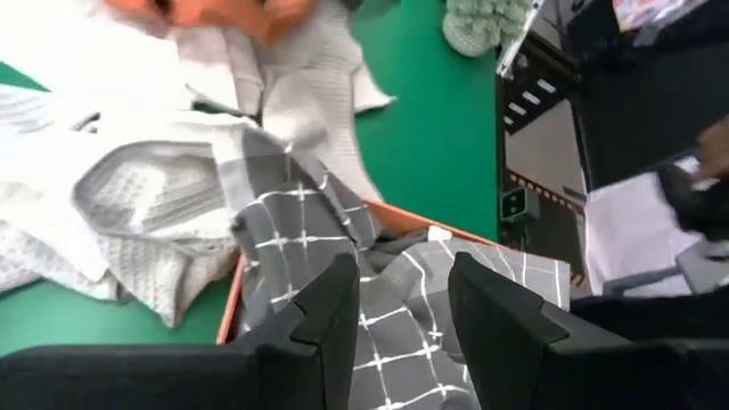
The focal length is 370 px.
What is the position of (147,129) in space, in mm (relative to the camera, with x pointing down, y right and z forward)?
(-61, -171, 284)

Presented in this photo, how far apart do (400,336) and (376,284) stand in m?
0.037

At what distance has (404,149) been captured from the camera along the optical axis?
489 millimetres

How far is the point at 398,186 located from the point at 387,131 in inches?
3.14

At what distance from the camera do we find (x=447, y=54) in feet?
2.051

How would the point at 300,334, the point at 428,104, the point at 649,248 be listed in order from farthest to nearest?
1. the point at 649,248
2. the point at 428,104
3. the point at 300,334

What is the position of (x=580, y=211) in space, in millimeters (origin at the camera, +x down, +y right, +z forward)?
(17, 1244, 2147)

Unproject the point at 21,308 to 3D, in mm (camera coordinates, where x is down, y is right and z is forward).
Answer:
(69, -241, 254)

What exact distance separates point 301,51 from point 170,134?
21.6 cm

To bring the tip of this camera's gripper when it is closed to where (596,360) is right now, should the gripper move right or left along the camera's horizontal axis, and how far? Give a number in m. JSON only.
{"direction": "right", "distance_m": 0.019}

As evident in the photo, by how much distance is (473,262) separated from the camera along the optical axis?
9.7cm

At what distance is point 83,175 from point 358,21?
0.440m

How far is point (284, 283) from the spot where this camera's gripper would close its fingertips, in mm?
119

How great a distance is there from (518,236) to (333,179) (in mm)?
339

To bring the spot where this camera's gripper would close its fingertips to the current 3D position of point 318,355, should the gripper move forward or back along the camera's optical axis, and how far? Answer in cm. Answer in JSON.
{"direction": "back", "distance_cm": 5.2}

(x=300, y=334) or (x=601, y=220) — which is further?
(x=601, y=220)

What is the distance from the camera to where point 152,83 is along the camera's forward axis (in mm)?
331

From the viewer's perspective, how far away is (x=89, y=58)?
31.7 cm

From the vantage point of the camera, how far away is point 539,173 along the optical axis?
2.100 m

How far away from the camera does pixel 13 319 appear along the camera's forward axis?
250 millimetres

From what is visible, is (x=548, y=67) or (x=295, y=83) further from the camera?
(x=548, y=67)

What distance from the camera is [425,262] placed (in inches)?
10.58

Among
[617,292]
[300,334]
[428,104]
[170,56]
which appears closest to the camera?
[300,334]

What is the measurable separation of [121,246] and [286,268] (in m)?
0.120

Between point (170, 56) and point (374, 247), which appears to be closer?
point (374, 247)

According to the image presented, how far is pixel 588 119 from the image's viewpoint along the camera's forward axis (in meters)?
2.443

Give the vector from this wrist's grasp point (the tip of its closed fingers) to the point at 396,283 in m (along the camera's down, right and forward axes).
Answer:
(0.034, 0.010, 0.151)
